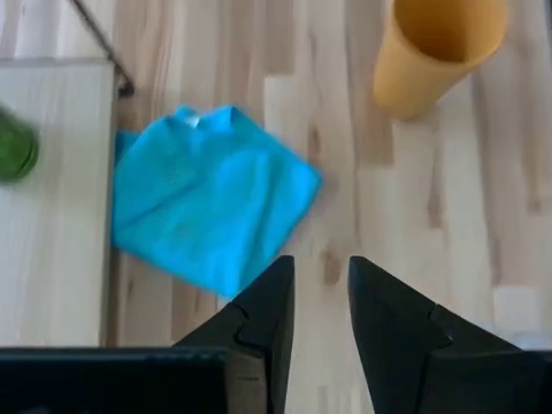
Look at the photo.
Operator: Looking at this frame, how far are the fingertips from the orange cup?
Robot: about 12.3 inches
